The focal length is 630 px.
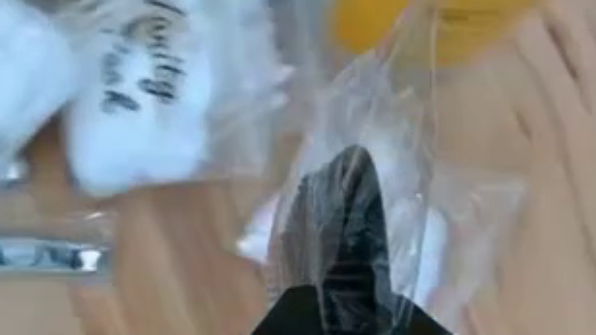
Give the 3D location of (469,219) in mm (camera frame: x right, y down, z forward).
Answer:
(79, 25, 291)

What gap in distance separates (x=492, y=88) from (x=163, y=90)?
0.16 metres

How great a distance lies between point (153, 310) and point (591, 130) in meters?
0.22

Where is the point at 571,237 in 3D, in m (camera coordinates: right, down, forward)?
(0.129, 0.033, 0.298)

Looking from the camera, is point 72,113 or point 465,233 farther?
point 465,233

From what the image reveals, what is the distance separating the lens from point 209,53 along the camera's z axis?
225mm

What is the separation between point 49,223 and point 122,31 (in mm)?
87

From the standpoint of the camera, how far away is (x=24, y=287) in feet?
0.84

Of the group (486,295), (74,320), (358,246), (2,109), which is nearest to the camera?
(358,246)

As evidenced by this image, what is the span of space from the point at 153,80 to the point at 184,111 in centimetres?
1.7

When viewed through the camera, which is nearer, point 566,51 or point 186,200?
point 186,200

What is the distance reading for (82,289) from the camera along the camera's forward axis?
25.8 cm

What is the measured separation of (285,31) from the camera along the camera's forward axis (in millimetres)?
239

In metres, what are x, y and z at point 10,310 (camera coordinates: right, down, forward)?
(-0.119, 0.059, 0.253)

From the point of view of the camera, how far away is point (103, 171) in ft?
0.79

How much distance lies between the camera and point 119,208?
0.27 m

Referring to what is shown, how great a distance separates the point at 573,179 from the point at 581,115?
3.2cm

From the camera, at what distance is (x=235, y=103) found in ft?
0.75

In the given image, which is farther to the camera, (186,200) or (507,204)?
(507,204)

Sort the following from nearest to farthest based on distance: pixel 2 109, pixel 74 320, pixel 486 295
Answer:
pixel 2 109 < pixel 74 320 < pixel 486 295

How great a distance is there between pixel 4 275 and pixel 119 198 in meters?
0.06

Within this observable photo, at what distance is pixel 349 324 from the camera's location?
0.08 meters

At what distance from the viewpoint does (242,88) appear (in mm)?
230
